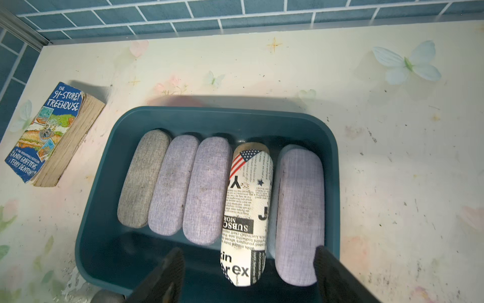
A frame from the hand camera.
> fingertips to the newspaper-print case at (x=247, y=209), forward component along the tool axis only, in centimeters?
10.5 cm
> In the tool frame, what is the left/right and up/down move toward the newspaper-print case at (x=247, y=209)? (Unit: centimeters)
0.4 cm right; 6.8 cm down
